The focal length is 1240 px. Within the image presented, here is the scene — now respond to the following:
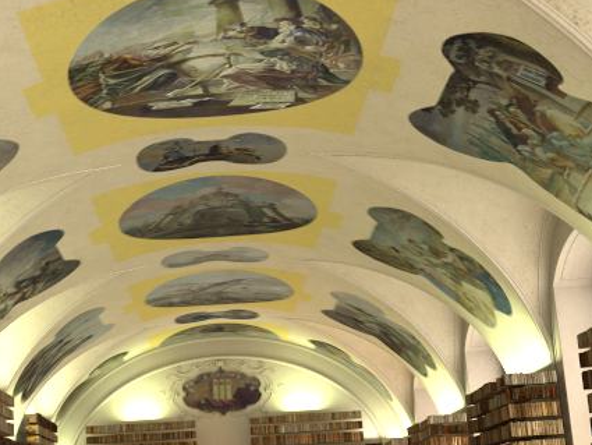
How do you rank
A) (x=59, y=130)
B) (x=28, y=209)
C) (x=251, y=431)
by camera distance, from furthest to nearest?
(x=251, y=431)
(x=28, y=209)
(x=59, y=130)

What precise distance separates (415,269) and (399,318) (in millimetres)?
4680

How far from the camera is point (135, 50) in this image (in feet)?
50.6

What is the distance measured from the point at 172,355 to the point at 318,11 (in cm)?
2536

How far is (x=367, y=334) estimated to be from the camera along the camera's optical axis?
109ft

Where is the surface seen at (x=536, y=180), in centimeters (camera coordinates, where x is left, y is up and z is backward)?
(-326, 56, -1753)

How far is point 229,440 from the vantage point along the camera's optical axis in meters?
38.3

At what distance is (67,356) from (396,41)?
19.4 m

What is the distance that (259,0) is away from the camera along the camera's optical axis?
14433 mm

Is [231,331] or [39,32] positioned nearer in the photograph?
[39,32]

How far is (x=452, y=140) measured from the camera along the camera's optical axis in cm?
1783

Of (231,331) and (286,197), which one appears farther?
(231,331)

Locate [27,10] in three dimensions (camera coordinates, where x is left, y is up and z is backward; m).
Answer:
(2.95, 2.34, -13.42)

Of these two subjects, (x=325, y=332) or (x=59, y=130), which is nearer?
(x=59, y=130)

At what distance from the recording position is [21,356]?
28.5 metres

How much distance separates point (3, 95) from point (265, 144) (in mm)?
5490

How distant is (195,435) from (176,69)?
22858 mm

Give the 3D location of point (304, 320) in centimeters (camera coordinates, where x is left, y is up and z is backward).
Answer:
(-21, -273, -3477)

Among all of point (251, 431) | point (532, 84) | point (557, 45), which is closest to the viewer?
point (557, 45)

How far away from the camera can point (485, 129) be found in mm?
16946

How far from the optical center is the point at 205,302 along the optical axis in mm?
33093

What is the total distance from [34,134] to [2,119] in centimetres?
108

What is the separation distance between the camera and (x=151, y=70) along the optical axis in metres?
16.2
